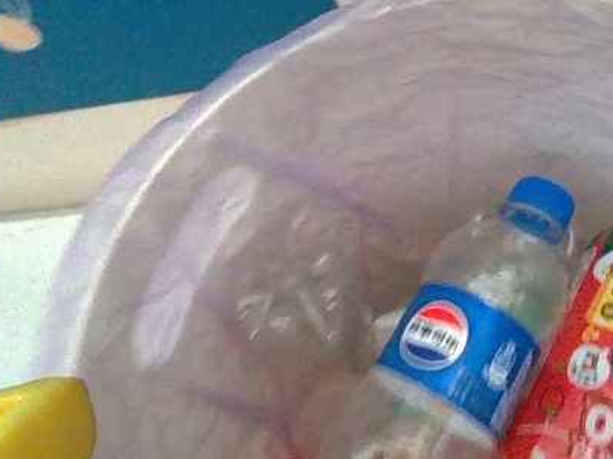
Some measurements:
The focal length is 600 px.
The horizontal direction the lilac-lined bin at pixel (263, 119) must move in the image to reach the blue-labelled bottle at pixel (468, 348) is right.
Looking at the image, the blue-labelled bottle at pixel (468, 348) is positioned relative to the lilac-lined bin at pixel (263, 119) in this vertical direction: down.
